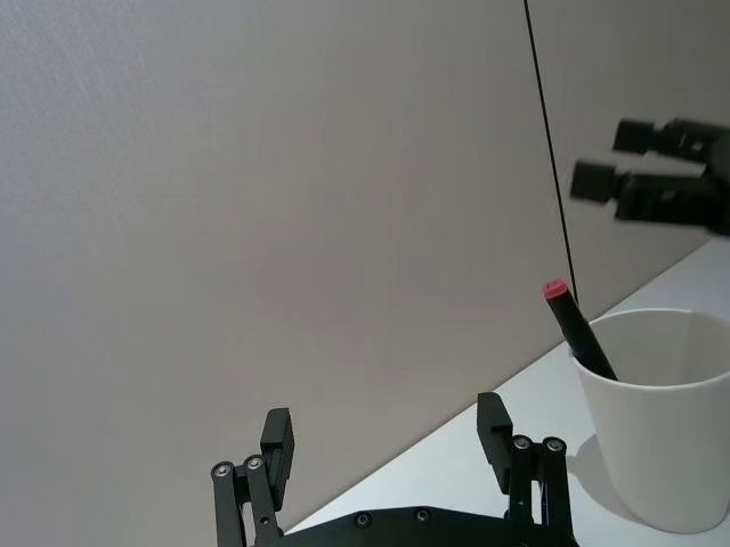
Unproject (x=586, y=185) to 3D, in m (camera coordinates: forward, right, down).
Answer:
(0.217, 0.107, -0.040)

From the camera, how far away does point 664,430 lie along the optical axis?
0.237 m

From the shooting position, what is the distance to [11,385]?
24.9 centimetres

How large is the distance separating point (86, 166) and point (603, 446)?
0.354 m

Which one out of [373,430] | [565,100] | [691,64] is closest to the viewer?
[373,430]

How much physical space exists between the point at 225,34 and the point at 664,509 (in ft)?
1.304

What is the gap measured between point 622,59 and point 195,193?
0.465 metres

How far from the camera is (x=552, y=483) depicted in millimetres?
138

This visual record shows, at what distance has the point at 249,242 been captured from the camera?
1.009 feet

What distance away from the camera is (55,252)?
0.254 meters

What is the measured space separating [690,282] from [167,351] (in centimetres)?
57.4

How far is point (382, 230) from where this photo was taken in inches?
14.08

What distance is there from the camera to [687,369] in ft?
0.932

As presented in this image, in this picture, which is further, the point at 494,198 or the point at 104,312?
the point at 494,198

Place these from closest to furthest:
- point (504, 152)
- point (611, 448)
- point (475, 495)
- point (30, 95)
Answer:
point (30, 95) < point (611, 448) < point (475, 495) < point (504, 152)

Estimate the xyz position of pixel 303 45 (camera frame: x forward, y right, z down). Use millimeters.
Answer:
(311, -44, -155)

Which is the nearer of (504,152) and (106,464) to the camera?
(106,464)

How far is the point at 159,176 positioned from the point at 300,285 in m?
0.119

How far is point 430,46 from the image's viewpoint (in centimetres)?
36.1

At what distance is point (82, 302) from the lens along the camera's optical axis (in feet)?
0.861

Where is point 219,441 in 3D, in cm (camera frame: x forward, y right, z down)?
(31.1, -10.3, 12.2)

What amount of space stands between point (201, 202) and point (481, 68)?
264 mm

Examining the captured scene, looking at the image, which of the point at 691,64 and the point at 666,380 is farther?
the point at 691,64
